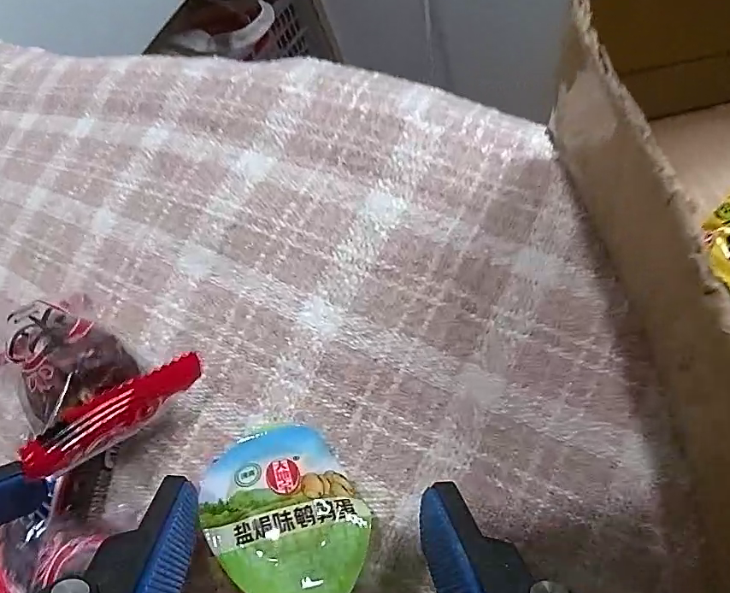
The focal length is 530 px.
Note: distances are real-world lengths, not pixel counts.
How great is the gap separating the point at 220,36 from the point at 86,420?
1.884 feet

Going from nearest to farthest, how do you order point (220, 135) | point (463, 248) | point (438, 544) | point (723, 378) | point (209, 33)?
1. point (723, 378)
2. point (438, 544)
3. point (463, 248)
4. point (220, 135)
5. point (209, 33)

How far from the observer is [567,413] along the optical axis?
0.128m

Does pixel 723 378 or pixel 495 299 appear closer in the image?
pixel 723 378

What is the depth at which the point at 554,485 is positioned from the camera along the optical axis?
0.123 meters

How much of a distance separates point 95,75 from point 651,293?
0.241 metres

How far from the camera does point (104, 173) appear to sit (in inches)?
7.41

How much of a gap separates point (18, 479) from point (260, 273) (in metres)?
0.092

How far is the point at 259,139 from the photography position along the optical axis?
175 mm

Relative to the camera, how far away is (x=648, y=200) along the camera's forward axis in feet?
0.294

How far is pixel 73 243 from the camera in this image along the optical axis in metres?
0.179

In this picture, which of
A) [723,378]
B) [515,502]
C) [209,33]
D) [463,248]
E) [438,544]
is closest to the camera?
[723,378]

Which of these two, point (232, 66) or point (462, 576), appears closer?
point (462, 576)

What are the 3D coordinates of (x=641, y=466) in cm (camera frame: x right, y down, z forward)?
(7.4, 4.2, 11.9)

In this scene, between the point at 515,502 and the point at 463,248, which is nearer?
the point at 515,502

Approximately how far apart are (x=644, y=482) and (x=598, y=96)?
94 mm

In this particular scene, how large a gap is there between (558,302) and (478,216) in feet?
0.111

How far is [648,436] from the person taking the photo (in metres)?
0.122

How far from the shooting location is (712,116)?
14.4cm

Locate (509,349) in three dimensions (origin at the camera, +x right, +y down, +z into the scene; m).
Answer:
(0.039, 0.013, 0.137)

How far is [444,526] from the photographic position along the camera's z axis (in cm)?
9.5

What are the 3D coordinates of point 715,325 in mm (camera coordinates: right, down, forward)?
(59, 3, 74)

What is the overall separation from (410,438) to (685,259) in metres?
0.083
